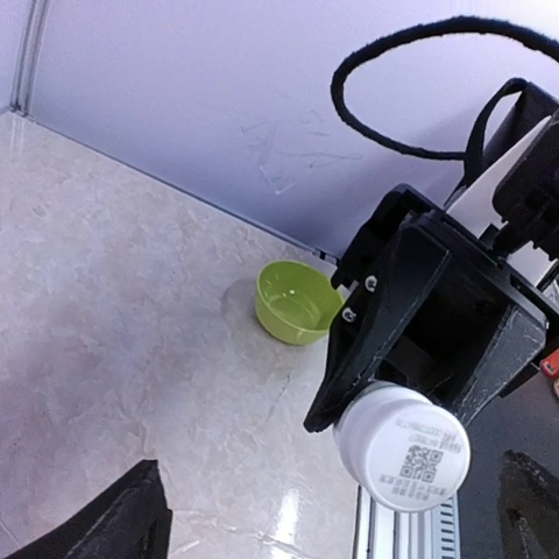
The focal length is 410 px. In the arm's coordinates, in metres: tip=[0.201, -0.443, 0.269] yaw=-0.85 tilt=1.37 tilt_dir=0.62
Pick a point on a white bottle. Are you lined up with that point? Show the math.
White bottle: pixel (404, 448)
Going straight down, the gripper lands at: (332, 483)
Error right in the image ≈ 0.006 m
Error up in the image ≈ 0.000 m
Image right, in the arm's axes = (cos(yaw), sin(yaw)) = (cos(-0.85), sin(-0.85)) = (0.660, -0.751)
Image up, in the arm's axes = (-sin(yaw), cos(yaw)) = (0.751, 0.660)
Move = error right · image right + error up · image up = 0.006 · (0.660, -0.751) + 0.000 · (0.751, 0.660) = (0.004, -0.005) m
New position = tip + move = (0.201, -0.443) + (0.004, -0.005) = (0.205, -0.448) m
Distance to move = √(0.004² + (-0.005)²) = 0.006 m
Lined up (within 0.02 m)? 0.006 < 0.02, so yes
